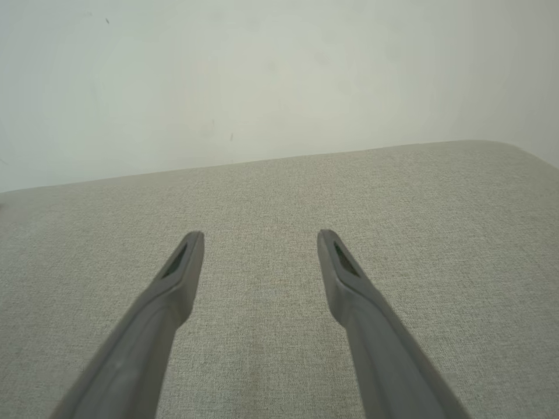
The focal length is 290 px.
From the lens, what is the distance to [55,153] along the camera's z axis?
2.197 ft

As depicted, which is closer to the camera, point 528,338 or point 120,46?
point 528,338

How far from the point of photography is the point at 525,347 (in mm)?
178

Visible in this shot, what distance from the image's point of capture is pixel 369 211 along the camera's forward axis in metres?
0.305

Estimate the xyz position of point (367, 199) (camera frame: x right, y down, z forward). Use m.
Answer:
(0.099, -0.011, 0.326)

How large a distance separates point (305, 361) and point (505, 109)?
662 mm

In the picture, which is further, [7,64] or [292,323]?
[7,64]

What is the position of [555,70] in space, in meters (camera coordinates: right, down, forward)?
(0.520, -0.263, 0.546)

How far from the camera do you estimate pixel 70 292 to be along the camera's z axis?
9.88 inches

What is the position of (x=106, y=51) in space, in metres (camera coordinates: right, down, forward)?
(-0.338, -0.310, 0.562)

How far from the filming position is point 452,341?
18.6 centimetres

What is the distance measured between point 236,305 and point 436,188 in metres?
0.263

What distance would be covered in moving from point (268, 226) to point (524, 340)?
221 mm

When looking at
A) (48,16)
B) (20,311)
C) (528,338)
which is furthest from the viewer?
(48,16)

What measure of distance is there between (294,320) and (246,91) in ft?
1.654

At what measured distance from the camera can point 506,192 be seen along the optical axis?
32.0cm

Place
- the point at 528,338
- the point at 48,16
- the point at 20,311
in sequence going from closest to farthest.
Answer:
the point at 528,338 → the point at 20,311 → the point at 48,16

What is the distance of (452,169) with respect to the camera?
0.376 meters

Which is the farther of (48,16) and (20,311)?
(48,16)

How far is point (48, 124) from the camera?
2.089 feet

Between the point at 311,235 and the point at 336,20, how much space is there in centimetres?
44.2

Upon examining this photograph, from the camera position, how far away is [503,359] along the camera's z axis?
0.174 meters

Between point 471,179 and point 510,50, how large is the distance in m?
0.369
